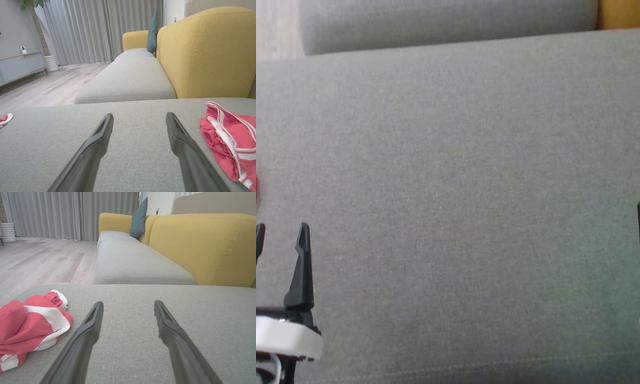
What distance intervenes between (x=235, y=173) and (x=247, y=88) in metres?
0.527

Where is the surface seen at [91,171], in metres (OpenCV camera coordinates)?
(-0.019, 0.039, 0.067)

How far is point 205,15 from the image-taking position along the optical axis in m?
0.495

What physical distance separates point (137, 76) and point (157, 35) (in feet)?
3.870

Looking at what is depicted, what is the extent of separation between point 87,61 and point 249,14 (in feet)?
12.998

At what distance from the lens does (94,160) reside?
0.232 ft

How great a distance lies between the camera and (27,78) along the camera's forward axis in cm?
299.9

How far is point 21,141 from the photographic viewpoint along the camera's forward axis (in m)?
0.352

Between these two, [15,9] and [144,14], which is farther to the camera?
[144,14]

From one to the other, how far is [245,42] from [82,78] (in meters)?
2.342

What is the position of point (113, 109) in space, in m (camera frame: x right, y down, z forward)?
(-0.048, 0.047, 0.448)

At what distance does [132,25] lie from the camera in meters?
3.527

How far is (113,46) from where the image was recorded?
3772 millimetres

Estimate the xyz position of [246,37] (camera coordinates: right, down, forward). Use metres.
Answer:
(0.444, -0.224, 0.465)

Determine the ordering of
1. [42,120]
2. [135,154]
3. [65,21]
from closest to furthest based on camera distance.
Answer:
[135,154] → [42,120] → [65,21]

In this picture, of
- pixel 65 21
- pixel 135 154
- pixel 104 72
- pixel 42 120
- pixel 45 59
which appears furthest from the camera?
pixel 65 21

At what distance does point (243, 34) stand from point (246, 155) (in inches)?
19.64

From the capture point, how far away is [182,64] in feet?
1.978

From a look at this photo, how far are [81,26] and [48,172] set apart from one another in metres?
4.072

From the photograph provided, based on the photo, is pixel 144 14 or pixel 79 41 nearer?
pixel 144 14

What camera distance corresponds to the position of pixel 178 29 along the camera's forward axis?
2.303 feet

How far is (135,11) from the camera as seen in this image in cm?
340.0
